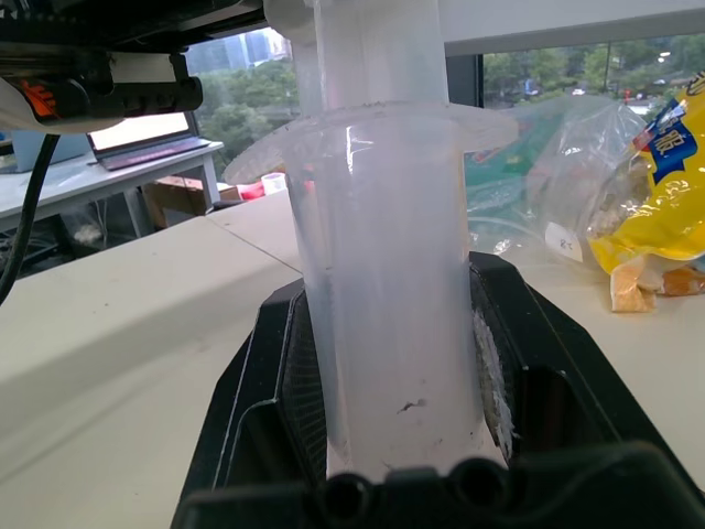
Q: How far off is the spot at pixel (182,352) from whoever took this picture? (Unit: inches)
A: 11.1 in
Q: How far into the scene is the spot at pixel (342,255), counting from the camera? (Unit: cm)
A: 7.6 cm
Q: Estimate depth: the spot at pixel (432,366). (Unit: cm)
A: 7.8 cm
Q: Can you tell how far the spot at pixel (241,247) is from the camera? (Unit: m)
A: 0.430 m
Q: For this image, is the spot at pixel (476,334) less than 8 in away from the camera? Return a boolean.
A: true
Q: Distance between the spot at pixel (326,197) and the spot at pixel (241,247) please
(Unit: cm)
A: 36.8 cm
